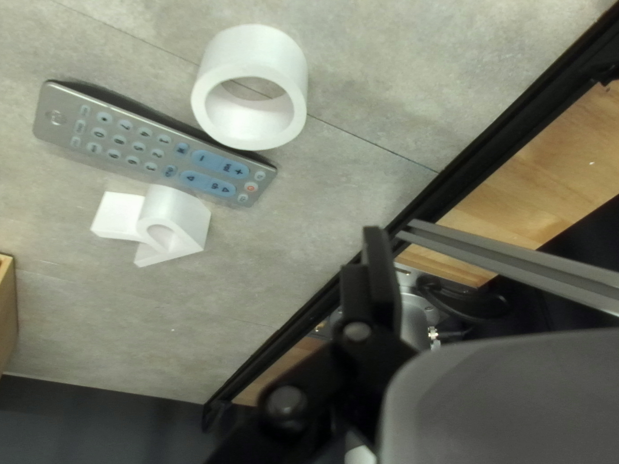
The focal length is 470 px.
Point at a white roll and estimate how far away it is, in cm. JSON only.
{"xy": [252, 51], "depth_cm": 25.4}
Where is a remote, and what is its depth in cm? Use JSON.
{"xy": [91, 120], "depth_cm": 28.9}
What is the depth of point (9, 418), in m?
0.741
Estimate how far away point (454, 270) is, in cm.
47.7
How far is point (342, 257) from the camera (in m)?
0.456
